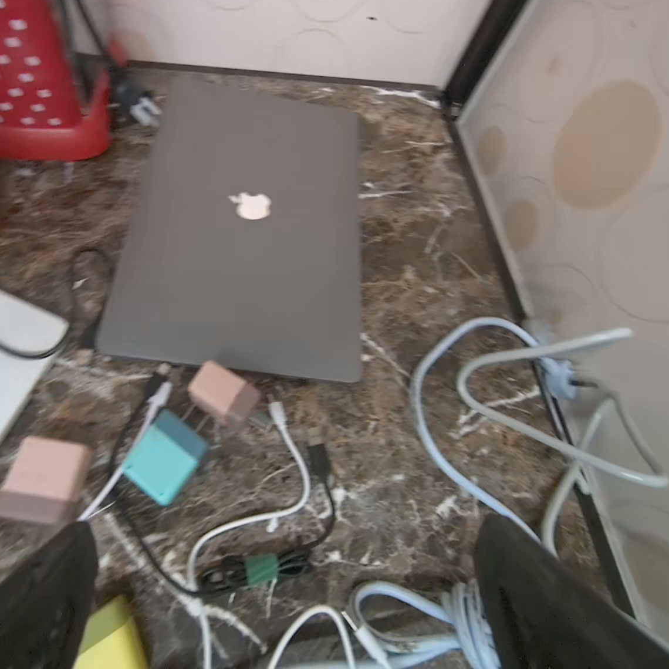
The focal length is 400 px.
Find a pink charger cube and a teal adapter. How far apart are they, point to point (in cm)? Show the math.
Pink charger cube: at (39, 496), depth ≈ 24.4 cm
Teal adapter: at (164, 459), depth ≈ 26.5 cm
Difference across the image ≈ 7.2 cm
Depth difference = 26.5 - 24.4 = 2.1 cm
Total distance = √(difference across the image² + depth difference²) = √(7.2² + 2.1²) = 7.5 cm
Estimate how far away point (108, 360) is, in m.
0.31
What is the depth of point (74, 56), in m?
0.33
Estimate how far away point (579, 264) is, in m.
0.40
